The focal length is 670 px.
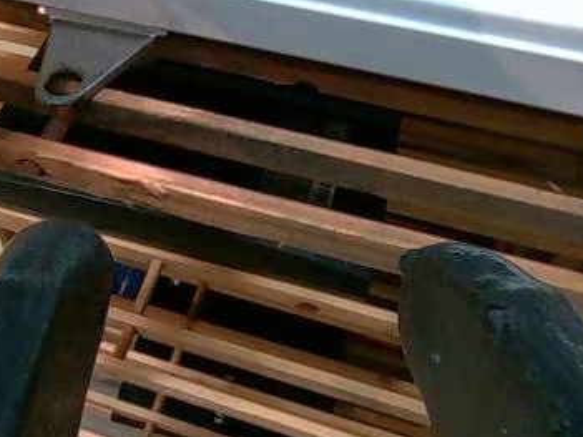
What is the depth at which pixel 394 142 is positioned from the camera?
0.260 metres

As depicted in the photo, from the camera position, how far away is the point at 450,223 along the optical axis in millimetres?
232

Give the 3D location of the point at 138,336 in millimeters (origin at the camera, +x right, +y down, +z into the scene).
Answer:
(-97, 75, 416)

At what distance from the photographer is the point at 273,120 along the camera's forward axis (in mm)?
264

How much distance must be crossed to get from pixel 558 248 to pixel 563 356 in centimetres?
16.5

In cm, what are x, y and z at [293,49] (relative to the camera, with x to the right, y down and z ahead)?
(0.0, -5.9, 23.3)

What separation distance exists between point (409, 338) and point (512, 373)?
35mm

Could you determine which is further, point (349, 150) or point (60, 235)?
point (349, 150)

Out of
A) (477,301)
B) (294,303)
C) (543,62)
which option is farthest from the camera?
(294,303)

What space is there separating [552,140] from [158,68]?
0.142m

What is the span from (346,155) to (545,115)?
6.9 centimetres

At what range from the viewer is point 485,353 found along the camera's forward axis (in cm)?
7.8

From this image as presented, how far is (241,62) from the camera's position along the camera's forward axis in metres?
0.248

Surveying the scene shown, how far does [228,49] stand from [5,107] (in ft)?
0.286

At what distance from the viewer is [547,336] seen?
2.85 inches

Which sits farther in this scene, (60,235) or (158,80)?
(158,80)

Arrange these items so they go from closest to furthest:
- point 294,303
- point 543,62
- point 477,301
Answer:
point 477,301, point 543,62, point 294,303

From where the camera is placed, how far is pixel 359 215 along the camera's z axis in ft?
0.781

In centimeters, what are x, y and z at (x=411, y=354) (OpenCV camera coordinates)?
(1.8, 2.1, 10.7)

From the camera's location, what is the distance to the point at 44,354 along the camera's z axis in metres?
0.064

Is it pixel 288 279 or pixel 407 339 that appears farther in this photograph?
pixel 288 279

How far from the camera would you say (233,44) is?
24.3 cm

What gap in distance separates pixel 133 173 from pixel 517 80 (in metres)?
0.125
